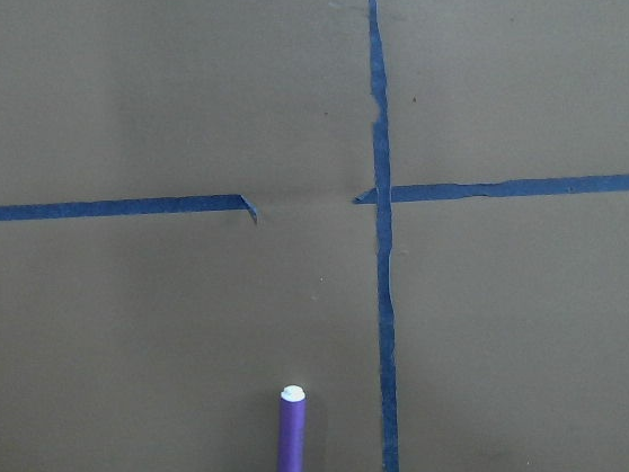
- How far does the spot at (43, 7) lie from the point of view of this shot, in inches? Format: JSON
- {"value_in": 13}
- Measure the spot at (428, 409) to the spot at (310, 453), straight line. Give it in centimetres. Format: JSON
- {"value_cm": 8}
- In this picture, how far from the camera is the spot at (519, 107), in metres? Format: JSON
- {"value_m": 0.32}
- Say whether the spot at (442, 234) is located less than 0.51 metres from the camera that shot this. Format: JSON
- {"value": true}
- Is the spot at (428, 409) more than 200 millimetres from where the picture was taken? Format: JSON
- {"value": true}
